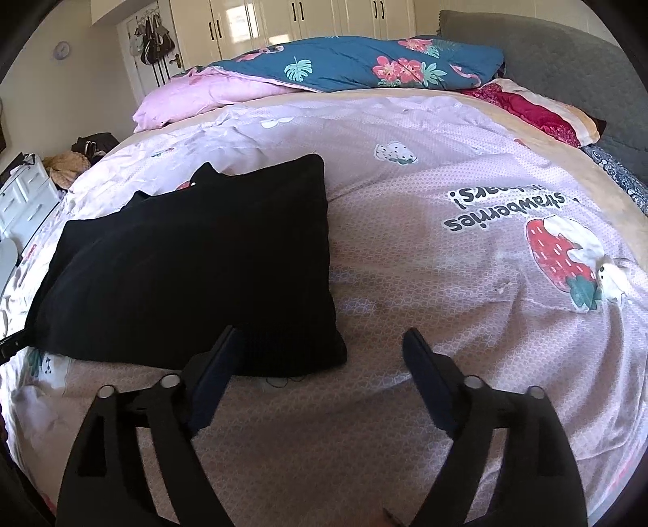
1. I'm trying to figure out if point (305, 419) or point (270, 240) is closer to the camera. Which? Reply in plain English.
That would be point (305, 419).
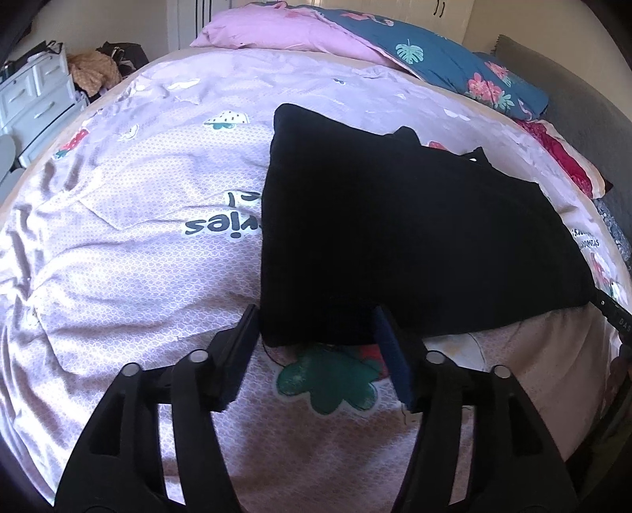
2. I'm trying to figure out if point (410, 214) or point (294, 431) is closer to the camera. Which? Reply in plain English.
That would be point (294, 431).
